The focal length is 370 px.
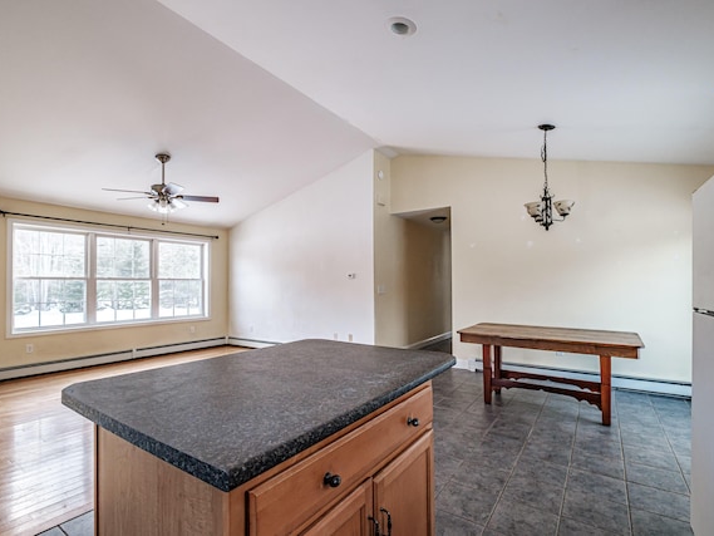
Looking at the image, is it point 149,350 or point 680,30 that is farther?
point 149,350

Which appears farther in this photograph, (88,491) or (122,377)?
(88,491)

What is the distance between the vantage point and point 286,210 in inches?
251

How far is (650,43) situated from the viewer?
6.31ft

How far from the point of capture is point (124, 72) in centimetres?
309

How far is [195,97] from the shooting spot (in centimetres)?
354

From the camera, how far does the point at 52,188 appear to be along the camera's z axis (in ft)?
15.5

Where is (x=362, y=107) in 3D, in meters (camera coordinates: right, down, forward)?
(0.05, -1.63, 3.75)

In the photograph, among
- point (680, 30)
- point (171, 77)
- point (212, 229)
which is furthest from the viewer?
point (212, 229)

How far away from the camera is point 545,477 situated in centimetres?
234

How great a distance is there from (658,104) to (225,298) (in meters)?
6.89

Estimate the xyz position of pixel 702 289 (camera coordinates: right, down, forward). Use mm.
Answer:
(1486, 91, 1572)

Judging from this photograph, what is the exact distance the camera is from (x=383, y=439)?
116 cm

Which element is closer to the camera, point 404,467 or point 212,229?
point 404,467

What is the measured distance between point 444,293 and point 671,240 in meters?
4.30

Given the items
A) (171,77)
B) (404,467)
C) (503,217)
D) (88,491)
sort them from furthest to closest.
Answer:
1. (503,217)
2. (171,77)
3. (88,491)
4. (404,467)

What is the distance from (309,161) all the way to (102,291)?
371 centimetres

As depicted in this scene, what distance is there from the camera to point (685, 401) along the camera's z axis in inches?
147

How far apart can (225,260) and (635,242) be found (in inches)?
258

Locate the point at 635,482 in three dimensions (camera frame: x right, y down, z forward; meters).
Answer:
(1.73, 1.33, 2.27)

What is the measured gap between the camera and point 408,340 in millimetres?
6163

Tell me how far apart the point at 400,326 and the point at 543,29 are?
15.2 feet

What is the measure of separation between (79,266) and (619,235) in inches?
280
